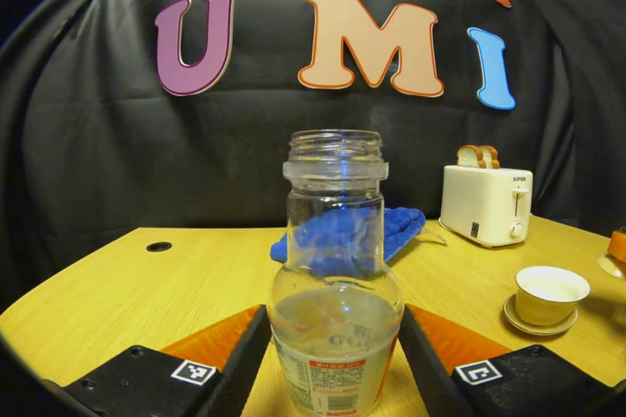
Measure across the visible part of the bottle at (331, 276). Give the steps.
True size ~ 4.9 cm
Edges: (275, 276), (393, 276)
Size in pixels = 393 - 275 = 118 px
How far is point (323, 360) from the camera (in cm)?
8.5
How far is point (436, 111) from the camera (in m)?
0.515
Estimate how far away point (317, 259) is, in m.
0.093
